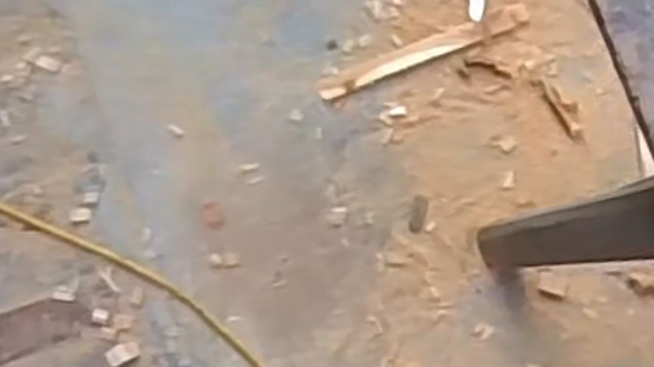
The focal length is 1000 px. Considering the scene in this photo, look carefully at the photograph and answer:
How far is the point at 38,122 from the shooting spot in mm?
1125

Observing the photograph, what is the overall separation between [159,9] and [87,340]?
36.0cm

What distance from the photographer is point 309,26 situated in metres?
1.120

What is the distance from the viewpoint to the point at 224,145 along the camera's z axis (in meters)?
1.104

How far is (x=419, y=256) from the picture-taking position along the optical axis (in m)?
1.086

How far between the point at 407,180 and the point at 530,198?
13.7 centimetres

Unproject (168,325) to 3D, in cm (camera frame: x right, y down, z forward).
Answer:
(-16.3, 14.8, 109.2)

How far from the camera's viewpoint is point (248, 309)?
1.083 metres

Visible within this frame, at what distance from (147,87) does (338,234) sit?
0.258 meters

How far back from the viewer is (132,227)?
110.2 centimetres

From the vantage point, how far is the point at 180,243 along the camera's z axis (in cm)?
109.7

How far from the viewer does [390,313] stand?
1.084m

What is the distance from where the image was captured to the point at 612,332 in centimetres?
107.0

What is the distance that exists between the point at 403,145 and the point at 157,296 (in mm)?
304

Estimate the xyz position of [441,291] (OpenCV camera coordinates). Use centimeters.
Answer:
(12.4, 11.6, 107.9)

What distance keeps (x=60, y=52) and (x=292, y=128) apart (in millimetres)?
263

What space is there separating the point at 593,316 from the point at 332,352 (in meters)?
0.285

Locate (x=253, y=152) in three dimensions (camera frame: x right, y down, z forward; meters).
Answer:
(-0.077, -0.034, 1.101)
